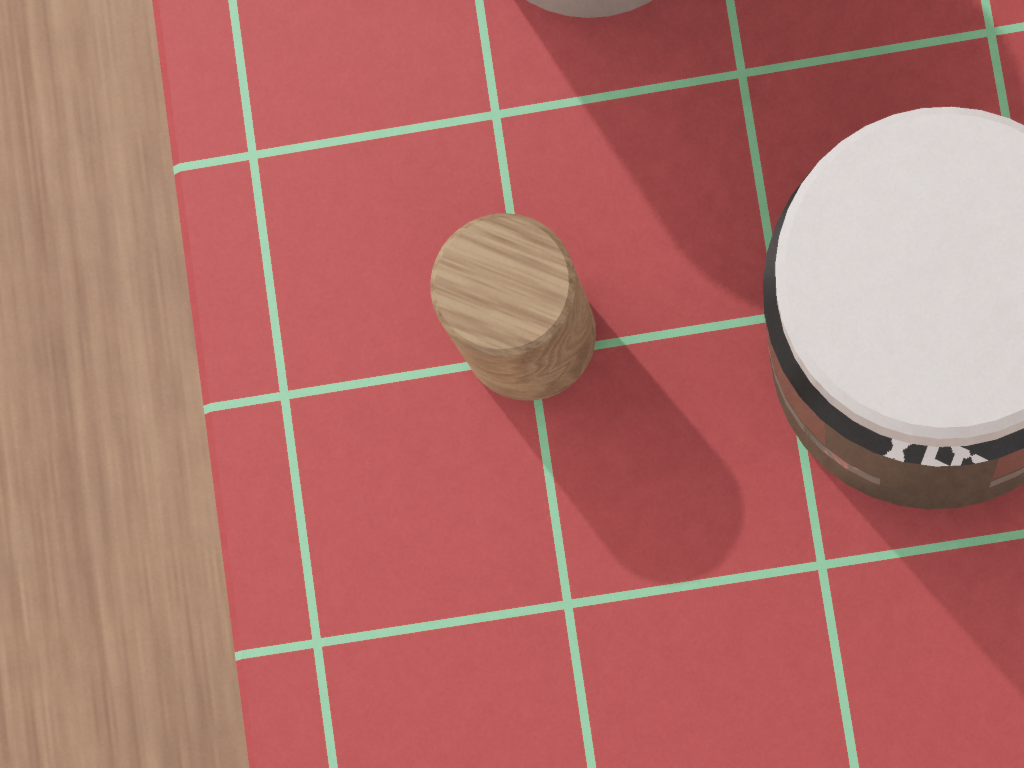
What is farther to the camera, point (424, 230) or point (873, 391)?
point (424, 230)

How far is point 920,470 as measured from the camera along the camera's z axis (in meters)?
0.667

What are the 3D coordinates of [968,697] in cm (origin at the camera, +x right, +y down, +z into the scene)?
(10.5, 7.2, 72.3)

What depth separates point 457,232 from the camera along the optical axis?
2.269 ft

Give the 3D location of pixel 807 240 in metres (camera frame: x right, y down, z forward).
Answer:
(0.061, -0.030, 0.649)

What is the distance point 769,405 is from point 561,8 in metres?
0.107

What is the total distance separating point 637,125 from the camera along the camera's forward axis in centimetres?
75.4

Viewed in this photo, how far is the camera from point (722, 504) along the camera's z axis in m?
0.736

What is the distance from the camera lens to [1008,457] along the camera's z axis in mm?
662

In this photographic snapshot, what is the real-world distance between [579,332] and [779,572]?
0.248 feet

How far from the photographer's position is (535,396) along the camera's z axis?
73.9cm

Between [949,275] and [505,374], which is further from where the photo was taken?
[505,374]

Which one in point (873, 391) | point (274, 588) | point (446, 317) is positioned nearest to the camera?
point (873, 391)

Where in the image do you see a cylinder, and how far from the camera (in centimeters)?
(514, 306), 68.7 centimeters

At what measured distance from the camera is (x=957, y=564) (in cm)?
72.8

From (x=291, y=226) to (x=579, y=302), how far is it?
0.303 feet

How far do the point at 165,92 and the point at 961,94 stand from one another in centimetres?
19.3

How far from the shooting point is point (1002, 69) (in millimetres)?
747
